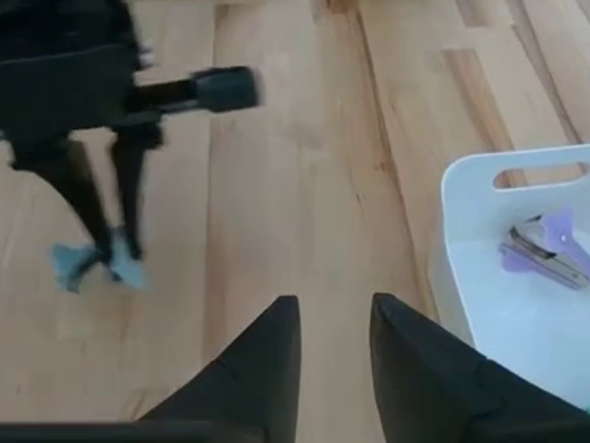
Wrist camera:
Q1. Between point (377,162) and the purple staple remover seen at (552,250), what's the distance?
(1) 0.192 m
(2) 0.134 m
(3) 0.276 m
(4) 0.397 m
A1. (2)

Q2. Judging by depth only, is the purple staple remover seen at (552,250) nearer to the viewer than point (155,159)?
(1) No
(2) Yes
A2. (2)

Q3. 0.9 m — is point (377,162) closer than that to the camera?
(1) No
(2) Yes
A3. (2)

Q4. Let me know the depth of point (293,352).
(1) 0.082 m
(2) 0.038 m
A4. (1)

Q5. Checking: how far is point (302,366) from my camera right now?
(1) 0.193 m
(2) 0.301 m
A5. (2)

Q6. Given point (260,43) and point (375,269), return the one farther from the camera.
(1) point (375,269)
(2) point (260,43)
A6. (2)

